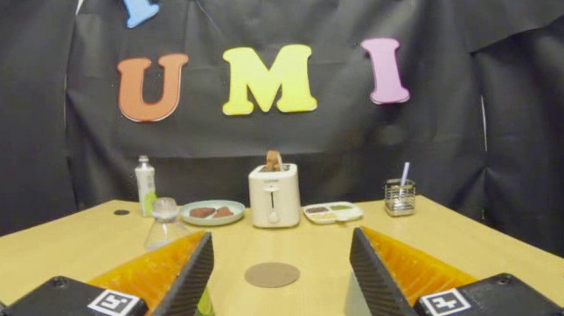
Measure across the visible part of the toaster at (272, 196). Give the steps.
Real span ≈ 12.7 cm
Opposite edges: (249, 198), (298, 194)
Span in the image = √((298 − 249)² + (198 − 194)²) = 49 px
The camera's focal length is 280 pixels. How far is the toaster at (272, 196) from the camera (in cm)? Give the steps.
Distance from the camera = focal length × real span / span in the image = 280 × 12.7 / 49 = 72.6 cm
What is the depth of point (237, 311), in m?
0.309
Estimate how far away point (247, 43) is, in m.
1.055
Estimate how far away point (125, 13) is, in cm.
108.2
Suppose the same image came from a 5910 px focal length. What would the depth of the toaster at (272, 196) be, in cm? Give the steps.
Distance from the camera = focal length × real span / span in the image = 5910 × 12.7 / 49 = 1531.8 cm
